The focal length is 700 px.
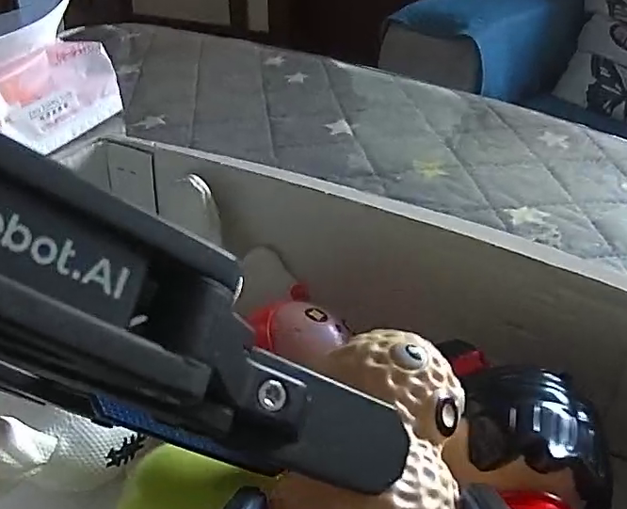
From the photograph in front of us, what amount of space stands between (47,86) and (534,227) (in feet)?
1.038

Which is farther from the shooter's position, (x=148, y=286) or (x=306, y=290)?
(x=306, y=290)

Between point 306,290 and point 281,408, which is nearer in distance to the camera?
point 281,408

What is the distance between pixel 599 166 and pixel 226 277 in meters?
0.381

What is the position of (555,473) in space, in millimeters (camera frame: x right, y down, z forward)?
(60, 54, 159)

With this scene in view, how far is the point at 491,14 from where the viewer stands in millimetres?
1214

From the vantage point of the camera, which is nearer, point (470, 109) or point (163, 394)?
point (163, 394)

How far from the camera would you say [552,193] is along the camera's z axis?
0.389m

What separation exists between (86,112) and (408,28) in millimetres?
878

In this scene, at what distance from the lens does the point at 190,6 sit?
2.617m

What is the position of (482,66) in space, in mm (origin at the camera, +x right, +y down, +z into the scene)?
(290, -335, 1172)

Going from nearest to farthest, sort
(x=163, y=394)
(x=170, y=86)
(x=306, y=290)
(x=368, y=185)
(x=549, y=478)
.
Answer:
(x=163, y=394), (x=549, y=478), (x=306, y=290), (x=368, y=185), (x=170, y=86)

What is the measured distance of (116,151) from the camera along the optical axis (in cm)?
30.1

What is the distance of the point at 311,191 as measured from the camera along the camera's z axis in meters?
0.267

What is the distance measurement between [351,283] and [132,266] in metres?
0.189

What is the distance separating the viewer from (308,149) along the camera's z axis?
0.441 m

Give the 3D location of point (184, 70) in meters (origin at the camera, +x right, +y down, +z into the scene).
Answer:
(-0.112, -0.162, 0.589)

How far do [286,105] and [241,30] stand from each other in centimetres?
217.8

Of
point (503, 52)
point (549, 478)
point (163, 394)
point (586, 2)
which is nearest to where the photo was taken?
point (163, 394)

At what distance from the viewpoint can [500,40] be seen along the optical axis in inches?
46.96

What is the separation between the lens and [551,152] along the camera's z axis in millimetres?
436

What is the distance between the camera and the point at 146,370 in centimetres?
8.9

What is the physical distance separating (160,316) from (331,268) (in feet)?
0.595
